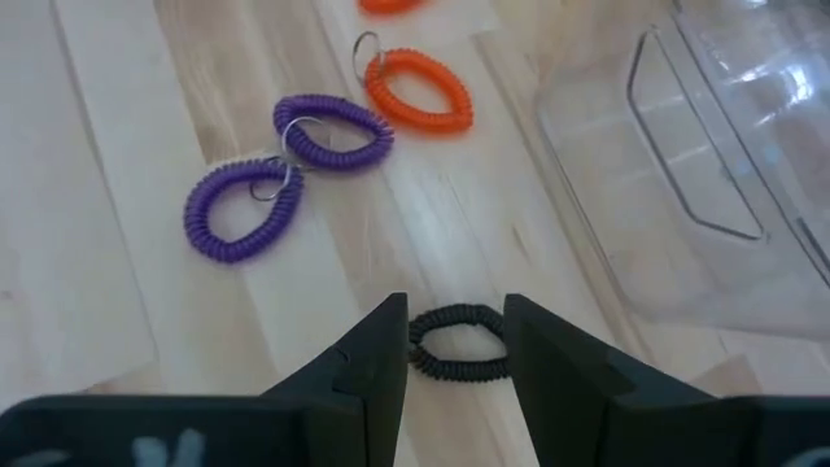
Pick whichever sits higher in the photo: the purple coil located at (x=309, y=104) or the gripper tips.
The purple coil located at (x=309, y=104) is higher in the photo.

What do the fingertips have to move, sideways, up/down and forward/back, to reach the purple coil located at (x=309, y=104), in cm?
Move 6.4 centimetres to the left, 4.4 centimetres up and 12.0 centimetres forward.

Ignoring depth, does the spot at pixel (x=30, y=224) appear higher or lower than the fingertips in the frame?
In the frame, the spot at pixel (x=30, y=224) appears higher than the fingertips.

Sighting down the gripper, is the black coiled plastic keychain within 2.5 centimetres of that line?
no

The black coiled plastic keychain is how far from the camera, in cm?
Roughly 19.6 centimetres from the viewpoint.

